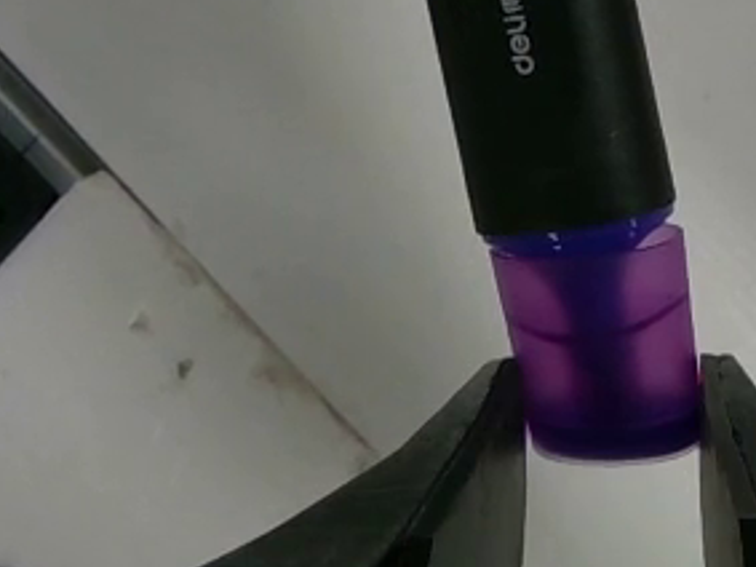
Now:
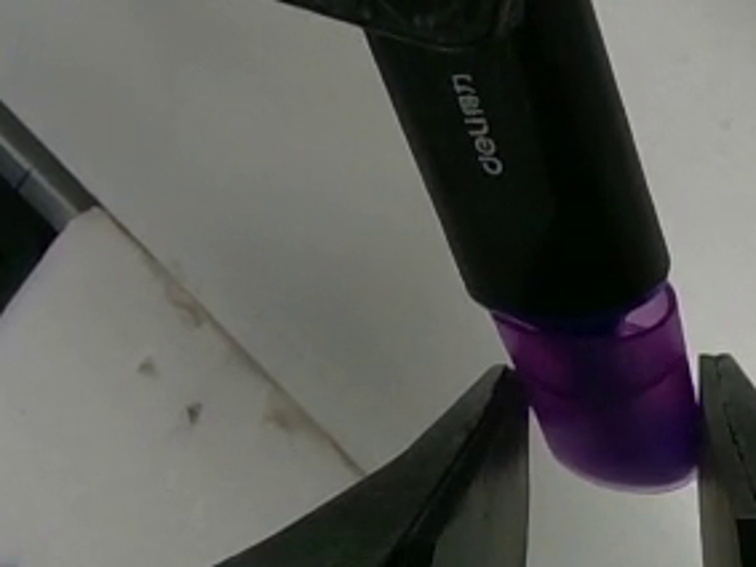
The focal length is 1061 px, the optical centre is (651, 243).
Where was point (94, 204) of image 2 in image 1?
[101, 168]
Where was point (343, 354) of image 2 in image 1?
[338, 310]
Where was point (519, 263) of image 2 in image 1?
moved
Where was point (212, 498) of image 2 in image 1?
[193, 457]
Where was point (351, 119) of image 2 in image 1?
[363, 89]
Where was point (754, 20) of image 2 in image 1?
[732, 8]
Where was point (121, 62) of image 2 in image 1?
[143, 35]
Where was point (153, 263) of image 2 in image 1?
[155, 224]
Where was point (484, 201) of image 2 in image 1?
moved
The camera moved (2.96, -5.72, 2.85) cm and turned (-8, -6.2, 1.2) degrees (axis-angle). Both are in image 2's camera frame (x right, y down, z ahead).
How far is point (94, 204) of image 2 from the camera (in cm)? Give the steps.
Match in image 1: (101, 168)
Lens distortion: small
Without the rotation = (101, 168) rotated by (8, 6.2, -1.2) degrees = (228, 34)
Disparity in y = 34 − 204 = -170 px
Pixels from centre = 34 − 243 = -209 px
Depth = (focal length × move down − pixels from centre × move ahead) ÷ disparity = (1061 × (-5.72) − (-209) × 2.85) ÷ (-170) = (-6068.92 − (-595.65)) ÷ (-170) = -5473.27 ÷ (-170) = 32.2 cm
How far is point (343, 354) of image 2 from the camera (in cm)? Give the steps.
Match in image 1: (338, 310)
Lens distortion: small
Without the rotation = (338, 310) rotated by (8, 6.2, -1.2) degrees = (459, 167)
Disparity in y = 167 − 354 = -187 px
Pixels from centre = 167 − 243 = -76 px
Depth = (focal length × move down − pixels from centre × move ahead) ÷ disparity = (1061 × (-5.72) − (-76) × 2.85) ÷ (-187) = (-6068.92 − (-216.6)) ÷ (-187) = -5852.32 ÷ (-187) = 31.3 cm
